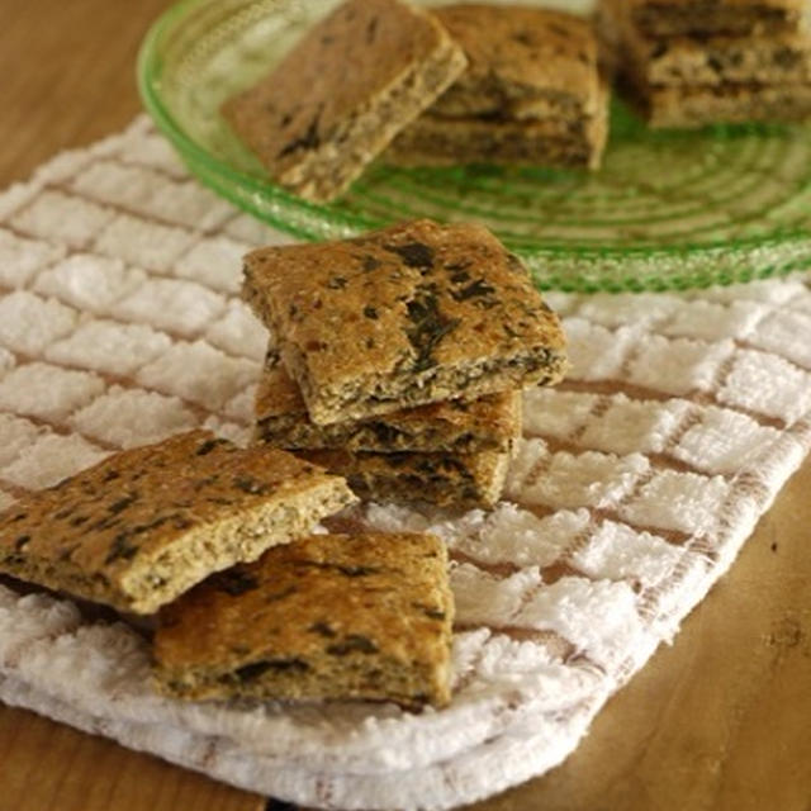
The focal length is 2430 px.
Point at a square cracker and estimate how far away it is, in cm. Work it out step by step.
Pixel: (403, 319)
Edges: (254, 309), (560, 327)
Size in pixels = √((560 − 254)² + (327 − 309)²) = 307 px
Physical size ≈ 5.6 cm
Depth = focal length × physical size ÷ size in pixels = 2430 × 5.6 ÷ 307 = 44.3 cm
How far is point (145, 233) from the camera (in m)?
0.543
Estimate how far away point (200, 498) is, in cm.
41.0
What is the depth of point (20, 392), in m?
0.482
